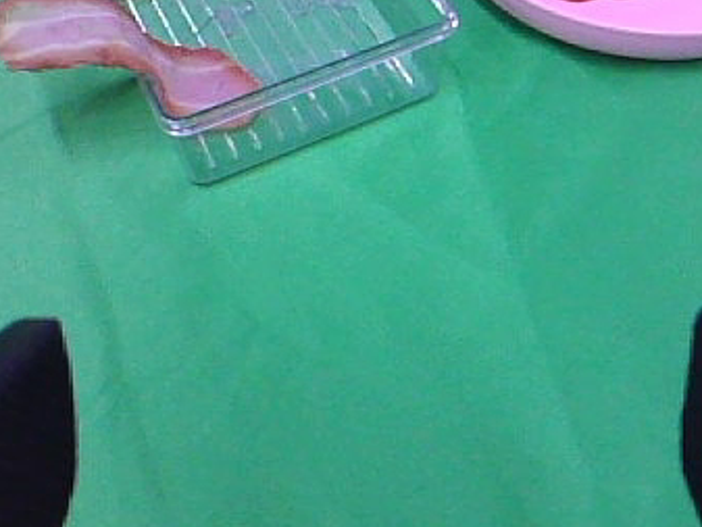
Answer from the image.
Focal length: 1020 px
Does reaching the bacon at x=42, y=30 mean moving the hand left or right? Tell me briefly.
=> Left, no doubt.
Checking: how far is the bacon at x=42, y=30 from my camera right now? Tell me briefly.
=> 40.6 centimeters, roughly.
